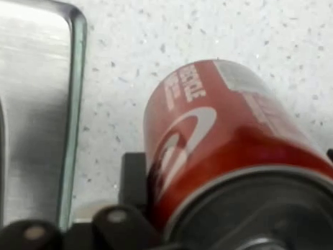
Point (50,201) closer than 60 centimetres to the lens?
Answer: yes
Point (100,12) closer than 10 centimetres to the lens?
Answer: no
The sink @ (35,93) closer than 40 centimetres to the lens?
Answer: yes
Point (137,130) closer than 11 centimetres to the lens?
Answer: no
Point (84,36) closer than 12 centimetres to the lens?
Answer: no
Point (21,102) closer than 10 centimetres to the lens?
Answer: no
Estimate the camera's range to point (90,59). Tell me briefly.
Answer: Roughly 25.0 centimetres from the viewpoint.
Depth estimate for point (76,111), please. Answer in a sentence.
Answer: It's roughly 25.0 centimetres from the lens.
